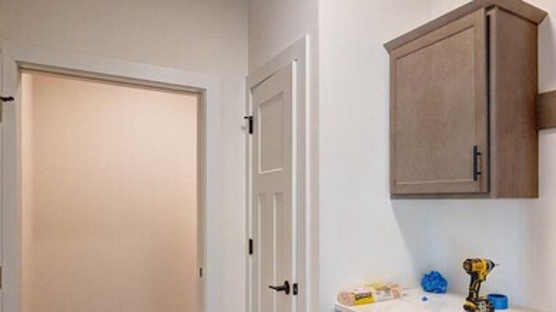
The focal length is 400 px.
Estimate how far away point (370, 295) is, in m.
1.891
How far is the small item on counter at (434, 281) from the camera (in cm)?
204.7
